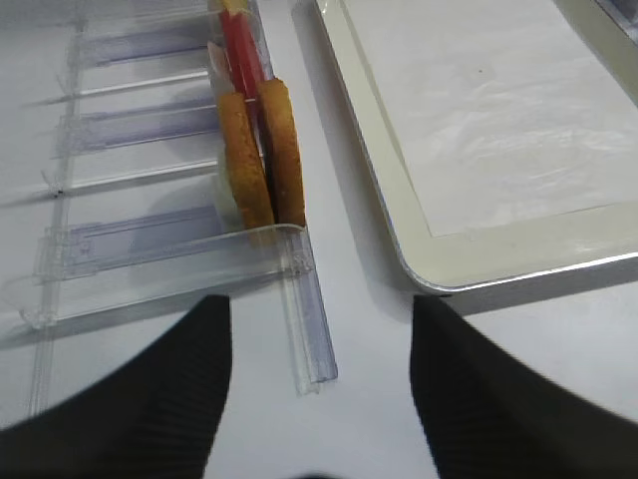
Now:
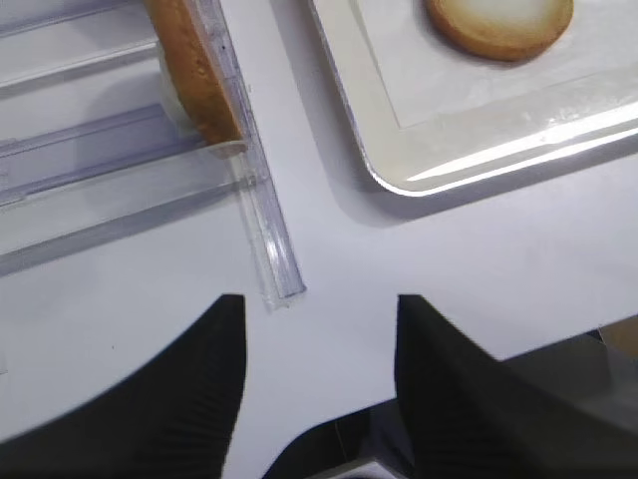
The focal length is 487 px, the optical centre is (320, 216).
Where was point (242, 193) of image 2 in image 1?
[286, 281]
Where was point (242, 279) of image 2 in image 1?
[278, 361]
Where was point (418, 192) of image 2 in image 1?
[451, 288]
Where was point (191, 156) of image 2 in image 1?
[244, 247]
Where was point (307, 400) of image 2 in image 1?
out of view
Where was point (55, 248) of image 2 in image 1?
[109, 318]
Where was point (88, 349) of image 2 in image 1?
hidden
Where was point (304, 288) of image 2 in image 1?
[336, 376]
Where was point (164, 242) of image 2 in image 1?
hidden
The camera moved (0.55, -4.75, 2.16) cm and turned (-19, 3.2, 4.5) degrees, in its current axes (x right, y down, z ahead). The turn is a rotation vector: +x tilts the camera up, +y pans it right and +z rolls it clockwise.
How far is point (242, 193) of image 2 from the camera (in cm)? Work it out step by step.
In image 1: (286, 281)
Lens distortion: small
Corrected for the turn = (286, 281) rotated by (19, -3.2, -4.5) degrees = (257, 122)
Disparity in y = 122 − 193 = -71 px
Pixels from centre = 122 − 216 = -94 px
Depth = (focal length × move down − pixels from centre × move ahead) / disparity = (487 × (-4.75) − (-94) × 2.16) / (-71) = (-2313.25 − (-203.04)) / (-71) = -2110.21 / (-71) = 29.7 cm
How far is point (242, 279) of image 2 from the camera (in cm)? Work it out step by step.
In image 1: (278, 361)
Lens distortion: small
Corrected for the turn = (278, 361) rotated by (19, -3.2, -4.5) degrees = (257, 200)
Disparity in y = 200 − 279 = -79 px
Pixels from centre = 200 − 216 = -16 px
Depth = (focal length × move down − pixels from centre × move ahead) / disparity = (487 × (-4.75) − (-16) × 2.16) / (-79) = (-2313.25 − (-34.56)) / (-79) = -2278.69 / (-79) = 28.8 cm
